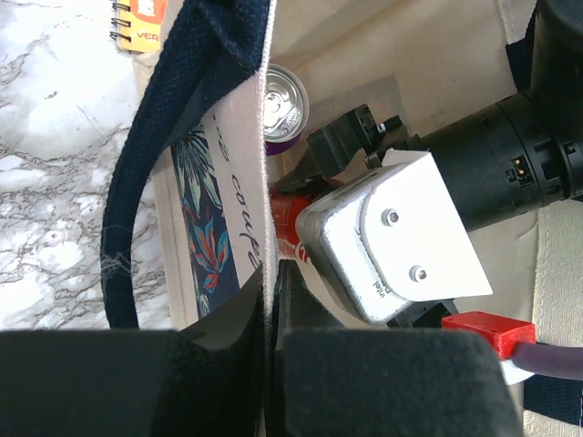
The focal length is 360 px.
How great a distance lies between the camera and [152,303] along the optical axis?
318 mm

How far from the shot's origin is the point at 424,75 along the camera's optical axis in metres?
0.226

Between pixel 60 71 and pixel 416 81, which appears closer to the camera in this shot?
pixel 416 81

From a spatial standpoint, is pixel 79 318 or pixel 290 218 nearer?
pixel 290 218

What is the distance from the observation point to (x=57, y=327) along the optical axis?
0.941 feet

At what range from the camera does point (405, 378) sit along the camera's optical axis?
0.100 ft

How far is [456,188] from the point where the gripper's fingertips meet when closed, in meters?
0.091

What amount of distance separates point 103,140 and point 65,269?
4.39 inches

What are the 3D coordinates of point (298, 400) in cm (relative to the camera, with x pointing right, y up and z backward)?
(0.0, -1.5, -2.9)

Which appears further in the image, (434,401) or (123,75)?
(123,75)

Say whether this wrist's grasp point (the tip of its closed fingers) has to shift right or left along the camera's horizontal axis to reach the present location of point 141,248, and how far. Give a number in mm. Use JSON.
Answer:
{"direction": "left", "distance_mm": 128}

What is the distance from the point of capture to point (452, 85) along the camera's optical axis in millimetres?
215

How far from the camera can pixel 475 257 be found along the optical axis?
0.113 m

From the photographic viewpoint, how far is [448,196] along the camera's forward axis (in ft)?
0.360

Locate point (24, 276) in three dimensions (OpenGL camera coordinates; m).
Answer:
(-0.212, -0.041, -0.276)

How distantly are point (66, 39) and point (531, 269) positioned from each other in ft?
1.239

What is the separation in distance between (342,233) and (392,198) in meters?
0.018

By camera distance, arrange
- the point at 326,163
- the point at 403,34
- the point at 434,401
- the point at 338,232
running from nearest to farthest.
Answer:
the point at 434,401
the point at 338,232
the point at 326,163
the point at 403,34

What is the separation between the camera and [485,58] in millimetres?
198

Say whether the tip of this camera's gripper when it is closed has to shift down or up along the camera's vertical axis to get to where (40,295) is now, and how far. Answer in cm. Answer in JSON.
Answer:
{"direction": "down", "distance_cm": 3.9}

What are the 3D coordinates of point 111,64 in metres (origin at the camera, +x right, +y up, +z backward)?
(-0.156, 0.136, -0.301)

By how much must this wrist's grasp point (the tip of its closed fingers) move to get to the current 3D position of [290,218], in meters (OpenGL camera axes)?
(0.004, 0.022, -0.094)

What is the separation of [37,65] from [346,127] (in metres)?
0.259

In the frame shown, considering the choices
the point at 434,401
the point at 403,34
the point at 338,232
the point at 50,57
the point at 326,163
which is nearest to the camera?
the point at 434,401

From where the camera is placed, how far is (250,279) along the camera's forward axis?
0.380 feet

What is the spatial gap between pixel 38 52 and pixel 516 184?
0.345m

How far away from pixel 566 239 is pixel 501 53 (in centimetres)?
10.8
